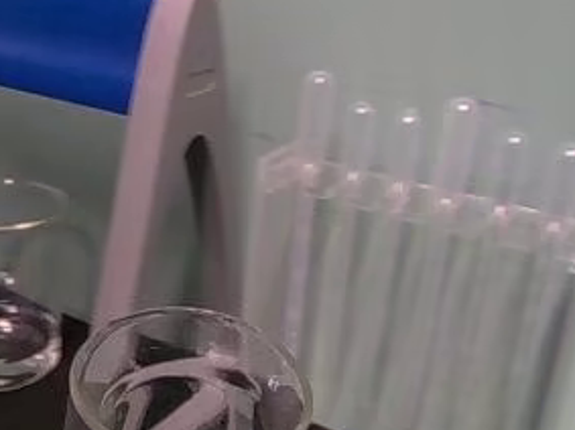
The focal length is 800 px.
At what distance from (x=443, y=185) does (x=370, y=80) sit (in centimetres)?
8.5

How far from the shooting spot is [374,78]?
438 mm

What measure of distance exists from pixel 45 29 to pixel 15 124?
7.56 inches

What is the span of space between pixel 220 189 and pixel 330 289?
0.298 ft

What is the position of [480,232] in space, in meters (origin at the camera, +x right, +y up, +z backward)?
(0.084, -0.007, -0.378)

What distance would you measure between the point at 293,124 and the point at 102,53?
0.412ft

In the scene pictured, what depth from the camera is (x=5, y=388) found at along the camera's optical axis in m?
0.49

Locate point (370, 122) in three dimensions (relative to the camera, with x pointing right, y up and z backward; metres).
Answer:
(0.038, 0.044, -0.389)

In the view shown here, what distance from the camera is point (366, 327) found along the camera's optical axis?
0.48 meters

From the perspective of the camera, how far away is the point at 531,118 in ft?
1.34

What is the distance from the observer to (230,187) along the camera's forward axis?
0.46 metres

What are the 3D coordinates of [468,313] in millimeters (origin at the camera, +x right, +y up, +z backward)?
(94, -52, -451)

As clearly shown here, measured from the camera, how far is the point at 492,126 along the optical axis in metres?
0.42

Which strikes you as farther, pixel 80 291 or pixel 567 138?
pixel 80 291

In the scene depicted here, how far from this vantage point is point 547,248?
367 mm

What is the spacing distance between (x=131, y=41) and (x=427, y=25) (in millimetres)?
150

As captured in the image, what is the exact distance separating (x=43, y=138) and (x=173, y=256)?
13.8cm

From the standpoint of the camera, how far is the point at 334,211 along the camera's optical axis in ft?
1.51

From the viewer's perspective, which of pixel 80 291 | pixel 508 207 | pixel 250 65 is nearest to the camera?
pixel 508 207

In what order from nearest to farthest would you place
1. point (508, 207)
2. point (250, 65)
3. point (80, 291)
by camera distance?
point (508, 207)
point (250, 65)
point (80, 291)

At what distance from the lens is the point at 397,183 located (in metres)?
0.40

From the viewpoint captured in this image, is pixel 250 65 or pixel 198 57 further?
pixel 250 65

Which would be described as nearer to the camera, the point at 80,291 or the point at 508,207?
the point at 508,207
